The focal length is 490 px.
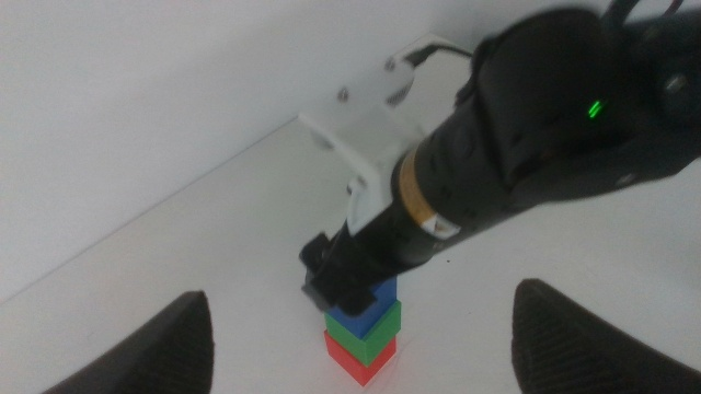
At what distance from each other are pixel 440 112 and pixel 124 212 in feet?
1.569

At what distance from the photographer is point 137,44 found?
1.783 feet

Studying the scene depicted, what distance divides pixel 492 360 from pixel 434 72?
51.5cm

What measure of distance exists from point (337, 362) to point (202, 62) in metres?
0.388

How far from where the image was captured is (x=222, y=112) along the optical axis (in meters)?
0.664

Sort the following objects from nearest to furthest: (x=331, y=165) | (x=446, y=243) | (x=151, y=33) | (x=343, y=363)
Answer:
(x=446, y=243), (x=343, y=363), (x=151, y=33), (x=331, y=165)

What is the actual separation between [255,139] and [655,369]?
0.688 metres

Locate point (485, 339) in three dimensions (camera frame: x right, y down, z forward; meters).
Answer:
(0.136, 0.147, 0.520)

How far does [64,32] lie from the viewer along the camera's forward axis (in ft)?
1.604

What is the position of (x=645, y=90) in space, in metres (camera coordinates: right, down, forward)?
(0.098, -0.037, 0.169)

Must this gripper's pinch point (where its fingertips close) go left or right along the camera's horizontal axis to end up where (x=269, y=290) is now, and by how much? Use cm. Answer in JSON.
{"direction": "left", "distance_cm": 10.6}

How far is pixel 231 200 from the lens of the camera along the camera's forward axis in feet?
2.286

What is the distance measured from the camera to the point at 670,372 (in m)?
0.076

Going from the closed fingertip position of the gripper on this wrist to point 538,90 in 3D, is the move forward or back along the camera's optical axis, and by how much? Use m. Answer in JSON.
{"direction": "forward", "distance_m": 0.058}

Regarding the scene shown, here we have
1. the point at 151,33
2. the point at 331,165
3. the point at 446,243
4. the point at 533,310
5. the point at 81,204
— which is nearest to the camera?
the point at 533,310

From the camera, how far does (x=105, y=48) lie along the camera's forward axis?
0.523 metres

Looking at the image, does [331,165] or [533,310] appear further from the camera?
[331,165]

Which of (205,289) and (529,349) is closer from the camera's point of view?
(529,349)

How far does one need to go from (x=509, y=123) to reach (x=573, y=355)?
0.354 ft

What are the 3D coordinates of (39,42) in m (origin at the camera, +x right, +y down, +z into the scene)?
(-0.304, -0.152, 0.479)

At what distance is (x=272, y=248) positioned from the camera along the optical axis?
0.632 metres

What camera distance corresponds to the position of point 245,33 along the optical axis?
2.061 ft

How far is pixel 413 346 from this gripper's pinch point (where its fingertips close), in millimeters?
429

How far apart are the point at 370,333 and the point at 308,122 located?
0.204m

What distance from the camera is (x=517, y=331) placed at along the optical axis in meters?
0.115

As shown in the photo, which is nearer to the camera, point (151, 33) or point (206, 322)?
point (206, 322)

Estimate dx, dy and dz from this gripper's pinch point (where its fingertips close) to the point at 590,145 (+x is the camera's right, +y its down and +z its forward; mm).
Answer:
(74, -47, 46)
